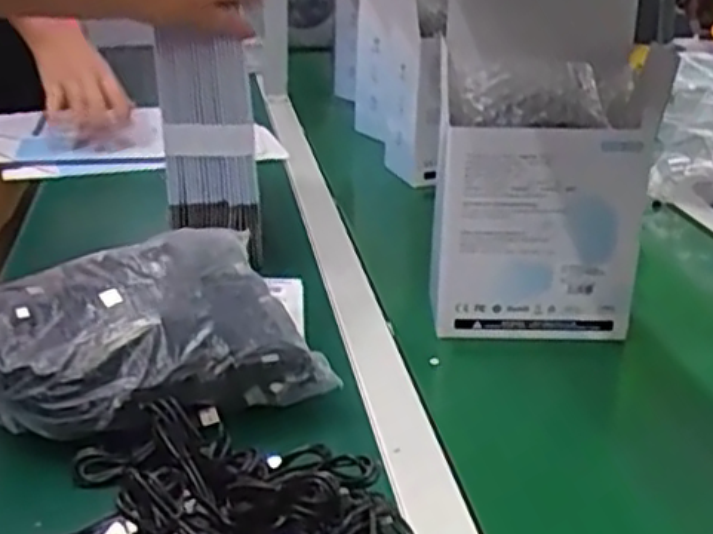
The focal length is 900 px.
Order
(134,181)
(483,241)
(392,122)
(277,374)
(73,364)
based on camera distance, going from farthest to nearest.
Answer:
(392,122) > (134,181) > (483,241) > (277,374) > (73,364)

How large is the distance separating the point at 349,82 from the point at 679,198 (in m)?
0.709

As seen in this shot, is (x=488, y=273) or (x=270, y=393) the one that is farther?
(x=488, y=273)

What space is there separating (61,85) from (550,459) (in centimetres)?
80.9

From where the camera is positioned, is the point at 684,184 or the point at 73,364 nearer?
the point at 73,364

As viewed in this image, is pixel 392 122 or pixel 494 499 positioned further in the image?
pixel 392 122

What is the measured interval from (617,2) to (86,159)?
0.714 meters

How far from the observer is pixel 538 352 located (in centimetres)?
78.5

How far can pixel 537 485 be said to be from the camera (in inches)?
33.11

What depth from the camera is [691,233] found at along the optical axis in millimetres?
1134

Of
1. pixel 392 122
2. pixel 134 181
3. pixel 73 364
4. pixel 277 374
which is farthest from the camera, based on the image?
pixel 392 122

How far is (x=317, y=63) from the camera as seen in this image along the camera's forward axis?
2.003 m

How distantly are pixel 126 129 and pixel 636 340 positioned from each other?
827 mm

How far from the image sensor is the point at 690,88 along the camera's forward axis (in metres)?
1.301

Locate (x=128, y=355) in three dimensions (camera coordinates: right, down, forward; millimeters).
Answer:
(-147, 57, 584)

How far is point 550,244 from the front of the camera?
74.4 centimetres

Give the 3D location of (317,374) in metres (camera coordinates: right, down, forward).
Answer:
(-0.027, 0.076, 0.640)

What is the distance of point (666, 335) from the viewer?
0.770m

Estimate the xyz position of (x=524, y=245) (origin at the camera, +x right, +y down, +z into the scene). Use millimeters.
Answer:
(139, -18, 744)

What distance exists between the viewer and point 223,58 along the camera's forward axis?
0.842 m

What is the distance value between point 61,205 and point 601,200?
69.2 cm

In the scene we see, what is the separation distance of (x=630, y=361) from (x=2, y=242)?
0.805m

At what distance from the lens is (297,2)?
2.145 metres
